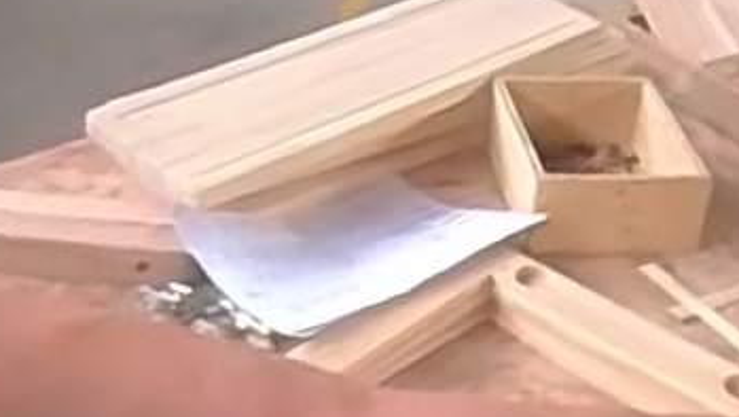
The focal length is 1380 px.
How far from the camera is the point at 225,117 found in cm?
133.1

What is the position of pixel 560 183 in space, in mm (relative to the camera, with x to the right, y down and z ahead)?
(176, -24, 1277)

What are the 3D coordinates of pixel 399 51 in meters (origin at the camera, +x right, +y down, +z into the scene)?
(0.032, -0.167, 1.472)

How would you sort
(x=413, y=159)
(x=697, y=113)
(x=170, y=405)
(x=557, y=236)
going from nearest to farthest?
1. (x=170, y=405)
2. (x=557, y=236)
3. (x=413, y=159)
4. (x=697, y=113)

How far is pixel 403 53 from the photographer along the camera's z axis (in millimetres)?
1468

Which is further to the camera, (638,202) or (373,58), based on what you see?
(373,58)

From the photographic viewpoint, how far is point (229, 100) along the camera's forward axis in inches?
53.23

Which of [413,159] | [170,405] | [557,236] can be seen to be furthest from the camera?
[413,159]

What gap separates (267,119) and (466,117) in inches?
9.43

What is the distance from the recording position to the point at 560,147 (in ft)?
4.872

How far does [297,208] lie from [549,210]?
0.248 m

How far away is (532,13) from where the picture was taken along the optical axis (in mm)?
1558

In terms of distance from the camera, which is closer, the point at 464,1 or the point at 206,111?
the point at 206,111

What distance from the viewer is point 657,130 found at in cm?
143.8

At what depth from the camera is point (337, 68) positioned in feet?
4.679

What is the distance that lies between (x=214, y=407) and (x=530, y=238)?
98.4 cm

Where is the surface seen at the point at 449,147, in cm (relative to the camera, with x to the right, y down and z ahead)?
(8.5, -6.5, 146.1)

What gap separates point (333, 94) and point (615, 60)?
1.292 feet

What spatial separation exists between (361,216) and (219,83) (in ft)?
0.643

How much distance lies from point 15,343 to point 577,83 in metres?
1.201

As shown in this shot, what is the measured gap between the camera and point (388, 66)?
145.1cm

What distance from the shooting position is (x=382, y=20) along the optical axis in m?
1.535

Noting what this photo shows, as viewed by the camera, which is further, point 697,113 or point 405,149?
point 697,113
